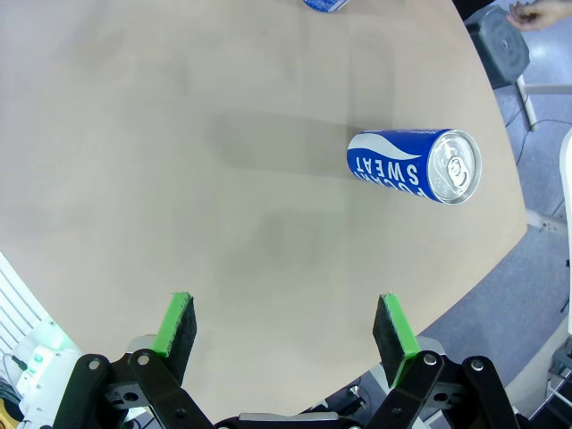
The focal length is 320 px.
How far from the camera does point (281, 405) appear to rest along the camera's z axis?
1.231ft

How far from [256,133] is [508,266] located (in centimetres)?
193.3

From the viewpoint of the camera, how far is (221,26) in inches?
10.01

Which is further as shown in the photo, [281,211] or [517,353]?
[517,353]

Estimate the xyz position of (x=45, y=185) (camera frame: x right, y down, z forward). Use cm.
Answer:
(-23.4, -3.5, 24.8)

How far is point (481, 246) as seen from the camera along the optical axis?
39.1 cm

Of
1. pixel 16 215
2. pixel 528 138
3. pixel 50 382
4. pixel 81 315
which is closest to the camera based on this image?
pixel 16 215

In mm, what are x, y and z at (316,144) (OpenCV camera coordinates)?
(28, -74, 303)

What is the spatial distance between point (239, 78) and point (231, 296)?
8.37 inches

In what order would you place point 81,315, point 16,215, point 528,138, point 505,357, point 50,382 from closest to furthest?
1. point 16,215
2. point 81,315
3. point 50,382
4. point 528,138
5. point 505,357

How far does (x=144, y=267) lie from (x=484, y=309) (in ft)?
6.441

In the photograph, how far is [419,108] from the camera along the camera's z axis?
1.049ft

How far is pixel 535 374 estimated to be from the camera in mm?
2148

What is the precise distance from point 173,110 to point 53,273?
20.7 centimetres

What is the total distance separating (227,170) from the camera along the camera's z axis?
290 mm

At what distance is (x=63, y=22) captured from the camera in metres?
0.212

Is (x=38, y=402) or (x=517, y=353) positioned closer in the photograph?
(x=38, y=402)

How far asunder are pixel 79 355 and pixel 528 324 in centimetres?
265.7

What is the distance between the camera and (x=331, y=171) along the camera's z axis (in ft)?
1.028

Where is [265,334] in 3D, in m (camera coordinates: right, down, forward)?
(-0.024, 0.125, 0.341)

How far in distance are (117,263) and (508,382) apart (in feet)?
9.696

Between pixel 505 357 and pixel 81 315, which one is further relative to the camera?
pixel 505 357

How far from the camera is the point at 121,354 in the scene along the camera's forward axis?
0.306 meters
